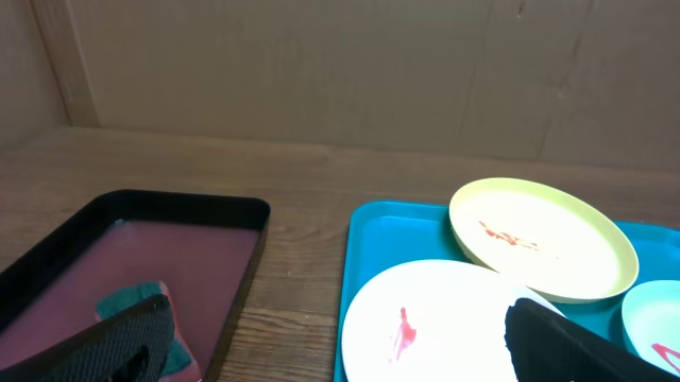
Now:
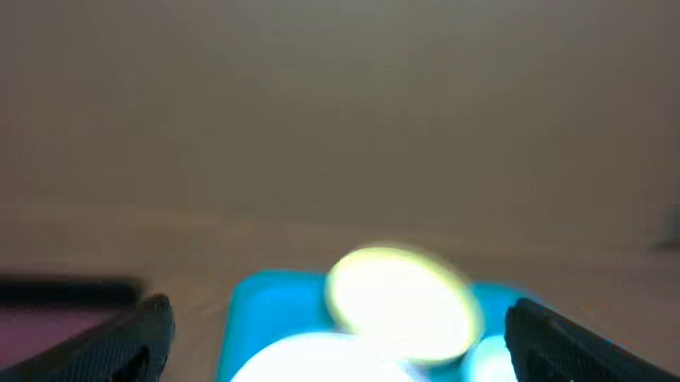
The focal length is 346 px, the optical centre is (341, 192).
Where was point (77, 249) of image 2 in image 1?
[212, 177]
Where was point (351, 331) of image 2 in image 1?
[476, 261]
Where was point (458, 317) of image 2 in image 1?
[605, 256]
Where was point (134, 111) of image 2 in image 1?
[248, 46]
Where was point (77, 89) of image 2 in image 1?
[199, 28]
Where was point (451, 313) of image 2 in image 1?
[595, 251]
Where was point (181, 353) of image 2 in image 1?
[308, 269]
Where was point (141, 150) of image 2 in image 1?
[257, 84]
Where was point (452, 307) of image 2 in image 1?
[596, 245]
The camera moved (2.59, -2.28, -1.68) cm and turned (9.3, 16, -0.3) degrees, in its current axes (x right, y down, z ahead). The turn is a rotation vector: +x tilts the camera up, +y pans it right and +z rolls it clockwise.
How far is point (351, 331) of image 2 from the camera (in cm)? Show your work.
Match in image 1: (476, 261)
Lens distortion: small
With the camera's turn undone = (476, 261) rotated by (-9.3, -16, 0.3) degrees = (376, 316)
Shift in x = 376 - 351 = 25 px
Pixels from centre = 376 - 341 = 35 px
Depth = (focal length * move right - pixels from centre * move ahead) / shift = (346 * 2.59 - 35 * (-1.68)) / 25 = (896.14 - (-58.8)) / 25 = 954.94 / 25 = 38.2 cm
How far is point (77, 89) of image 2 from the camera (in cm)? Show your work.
Match in image 1: (199, 28)
Lens distortion: small
With the camera's turn undone = (199, 28) rotated by (-9.3, -16, 0.3) degrees = (84, 70)
Shift in y = 70 - 89 = -19 px
Pixels from centre = 70 - 192 = -122 px
Depth = (focal length * move down - pixels from centre * move ahead) / shift = (346 * (-2.28) - (-122) * (-1.68)) / (-19) = (-788.88 - 204.96) / (-19) = -993.84 / (-19) = 52.3 cm
